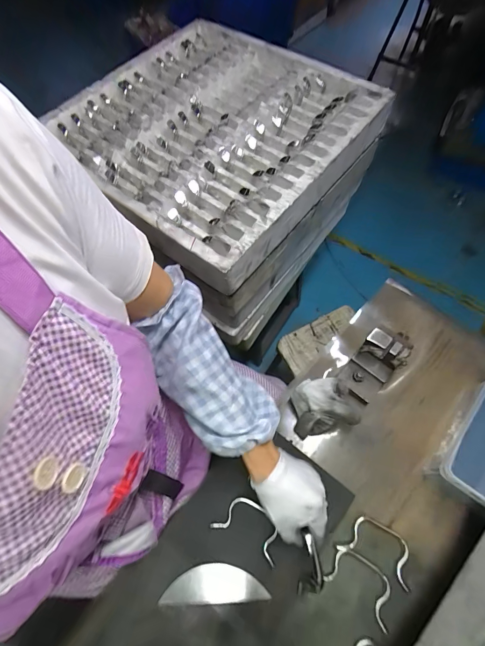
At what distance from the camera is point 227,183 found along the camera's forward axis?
0.615 m

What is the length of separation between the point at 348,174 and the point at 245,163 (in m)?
0.258

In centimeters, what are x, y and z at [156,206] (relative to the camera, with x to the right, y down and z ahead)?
(-14.7, -20.0, 55.9)

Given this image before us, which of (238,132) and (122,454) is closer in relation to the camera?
(122,454)

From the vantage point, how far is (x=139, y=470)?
1.016 ft

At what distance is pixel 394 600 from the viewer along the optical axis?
40.9 cm

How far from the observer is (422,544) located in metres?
0.445

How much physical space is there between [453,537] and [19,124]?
2.097 ft

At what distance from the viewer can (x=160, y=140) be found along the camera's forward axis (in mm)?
643

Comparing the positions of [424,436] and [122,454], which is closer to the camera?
[122,454]

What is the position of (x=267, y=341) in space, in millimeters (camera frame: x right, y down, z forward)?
(117, 87, 1501)

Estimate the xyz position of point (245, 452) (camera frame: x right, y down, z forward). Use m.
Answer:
(0.004, 0.158, 0.397)

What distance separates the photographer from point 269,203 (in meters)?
0.549

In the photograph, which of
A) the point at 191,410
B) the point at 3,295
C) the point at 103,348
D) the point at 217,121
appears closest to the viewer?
the point at 3,295

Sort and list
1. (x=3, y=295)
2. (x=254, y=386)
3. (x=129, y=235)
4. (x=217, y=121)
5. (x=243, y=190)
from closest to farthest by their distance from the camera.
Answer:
1. (x=3, y=295)
2. (x=129, y=235)
3. (x=254, y=386)
4. (x=243, y=190)
5. (x=217, y=121)

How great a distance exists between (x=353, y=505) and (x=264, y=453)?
0.176 meters

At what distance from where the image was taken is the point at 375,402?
51.7cm

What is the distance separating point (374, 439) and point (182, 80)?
2.615 feet

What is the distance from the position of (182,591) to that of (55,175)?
50.0cm

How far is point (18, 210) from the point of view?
204 mm

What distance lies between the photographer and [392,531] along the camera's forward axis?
44.9 centimetres

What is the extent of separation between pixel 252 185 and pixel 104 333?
17.68 inches

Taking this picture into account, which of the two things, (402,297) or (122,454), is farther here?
(402,297)
